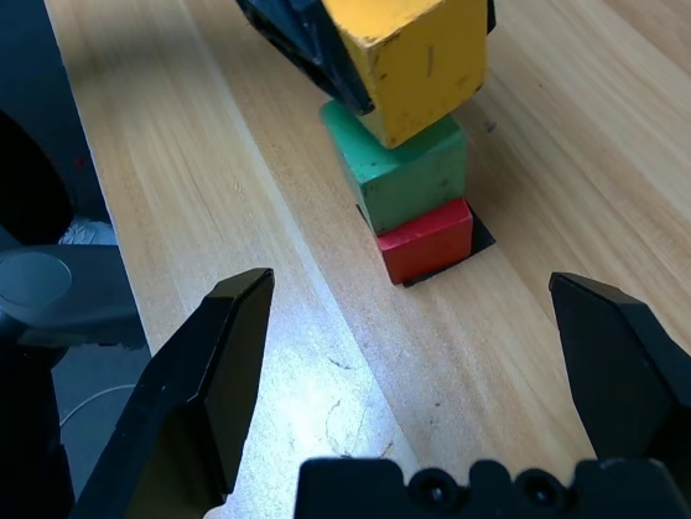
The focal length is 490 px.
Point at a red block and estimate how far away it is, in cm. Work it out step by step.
Position in the image: (431, 242)
Edges: (386, 261), (472, 223)
Size in the image = √((472 − 386)² + (261 − 223)²) = 94 px
True size ≈ 4.0 cm
Depth = focal length × true size / size in the image = 490 × 4.0 / 94 = 20.9 cm
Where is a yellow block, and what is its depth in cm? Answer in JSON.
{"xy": [411, 22], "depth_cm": 12.8}
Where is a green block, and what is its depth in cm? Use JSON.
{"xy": [400, 182], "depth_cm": 18.1}
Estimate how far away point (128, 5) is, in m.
0.362
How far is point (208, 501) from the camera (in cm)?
9.0
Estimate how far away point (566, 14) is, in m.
0.290
